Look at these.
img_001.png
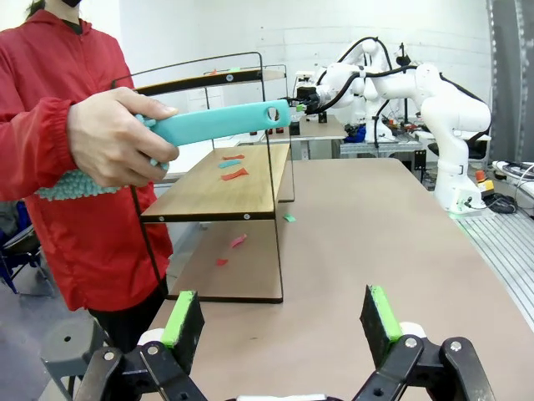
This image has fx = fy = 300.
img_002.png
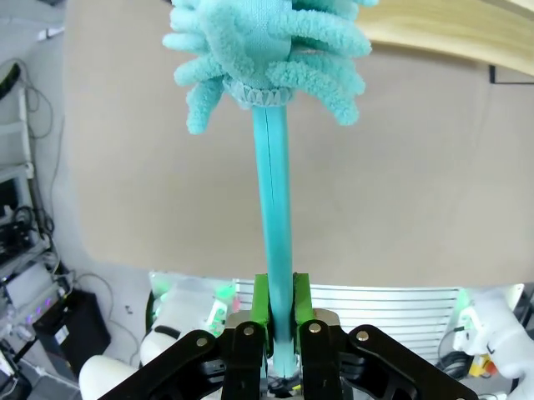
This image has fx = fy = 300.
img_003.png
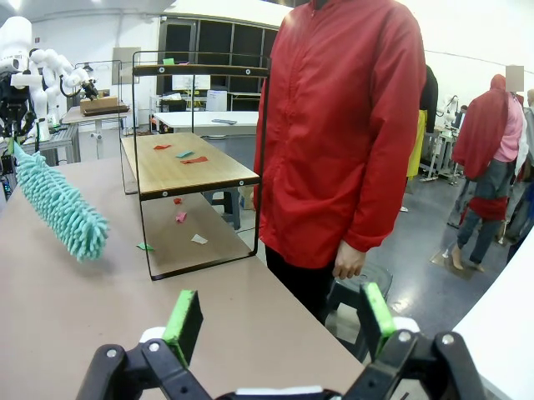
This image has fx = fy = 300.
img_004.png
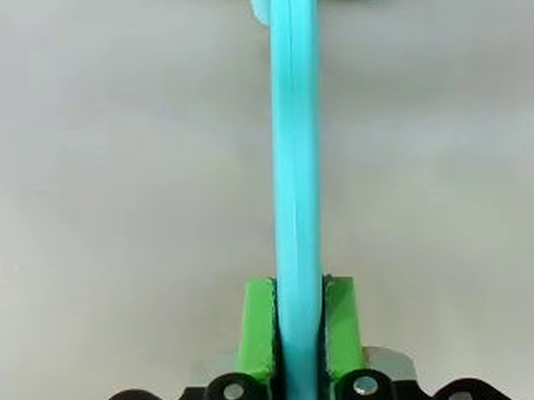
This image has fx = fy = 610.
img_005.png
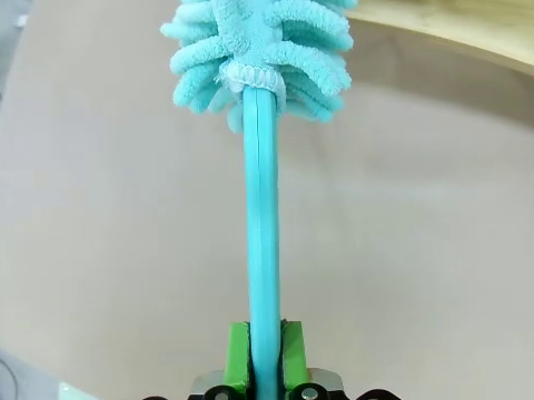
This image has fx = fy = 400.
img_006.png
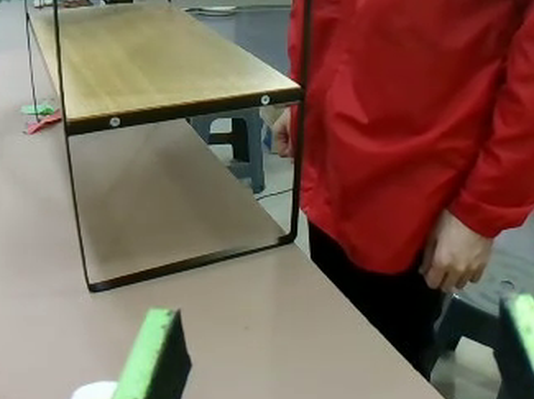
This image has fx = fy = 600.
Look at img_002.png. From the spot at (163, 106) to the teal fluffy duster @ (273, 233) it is 437mm.
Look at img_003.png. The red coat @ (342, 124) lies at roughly 540mm from the camera.
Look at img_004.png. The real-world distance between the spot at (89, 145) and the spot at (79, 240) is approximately 38mm.
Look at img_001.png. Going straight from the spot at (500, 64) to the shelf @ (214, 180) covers 4687mm.
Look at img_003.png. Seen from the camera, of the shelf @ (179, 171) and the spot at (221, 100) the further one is the spot at (221, 100).
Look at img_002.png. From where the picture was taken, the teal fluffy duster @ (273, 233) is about 115mm away.
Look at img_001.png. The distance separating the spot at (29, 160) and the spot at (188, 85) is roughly 210mm.
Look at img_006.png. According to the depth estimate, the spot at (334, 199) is 723mm from the camera.
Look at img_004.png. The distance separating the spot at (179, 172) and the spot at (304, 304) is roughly 107mm.
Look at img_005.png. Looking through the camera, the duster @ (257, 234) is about 117mm away.
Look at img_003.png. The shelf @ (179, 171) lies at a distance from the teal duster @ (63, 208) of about 225mm.
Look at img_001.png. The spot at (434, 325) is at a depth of 374mm.
